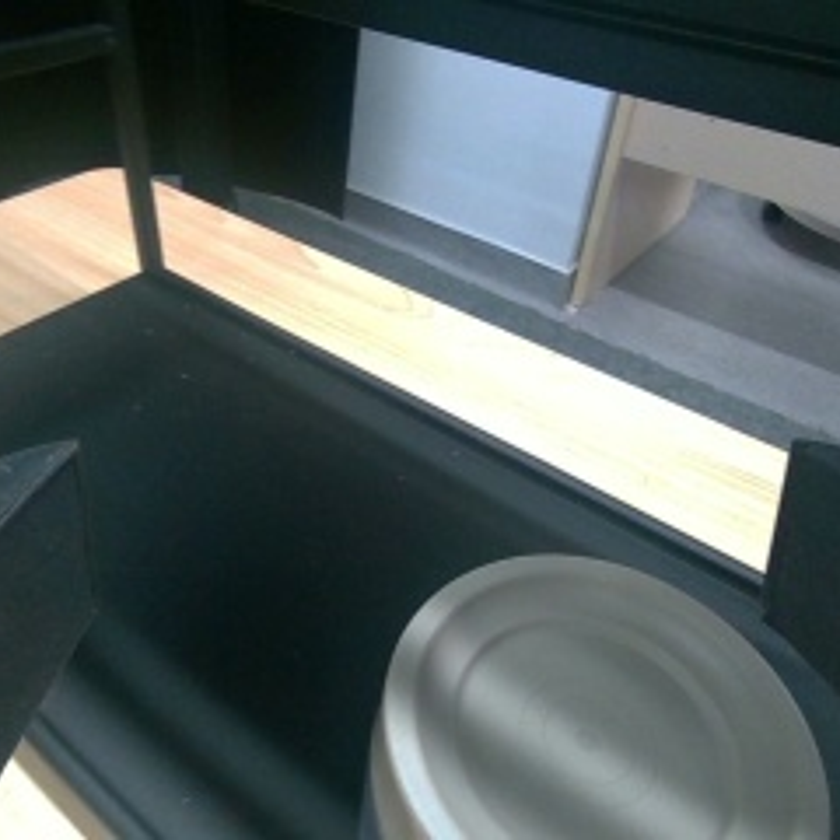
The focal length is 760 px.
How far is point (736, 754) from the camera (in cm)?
13.7
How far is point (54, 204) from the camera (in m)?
0.504
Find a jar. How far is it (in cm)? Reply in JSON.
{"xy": [600, 698], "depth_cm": 14.6}
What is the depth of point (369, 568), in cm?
27.0
